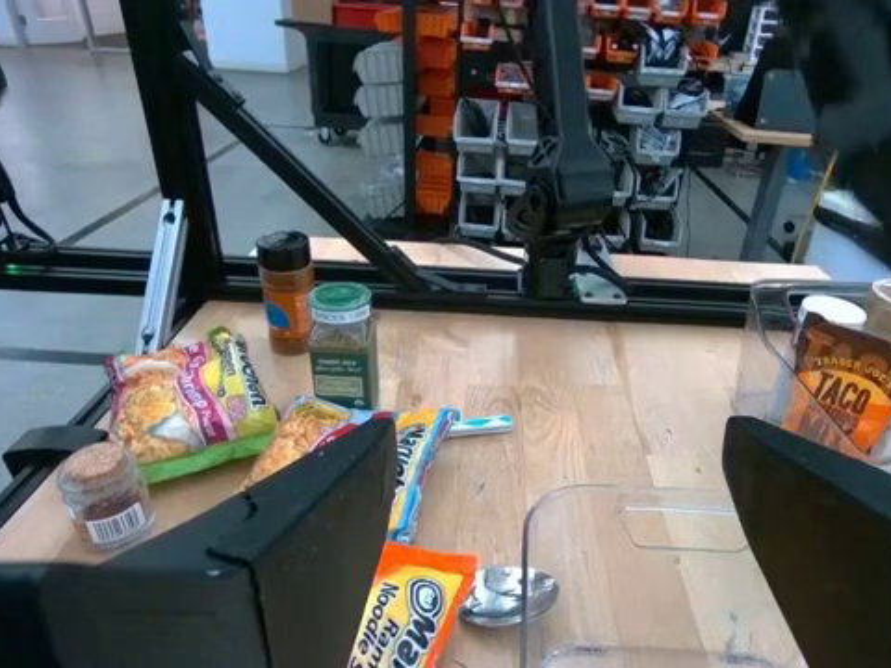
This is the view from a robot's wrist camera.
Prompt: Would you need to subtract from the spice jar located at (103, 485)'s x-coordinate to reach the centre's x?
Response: no

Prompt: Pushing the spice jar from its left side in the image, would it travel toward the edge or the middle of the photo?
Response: the middle

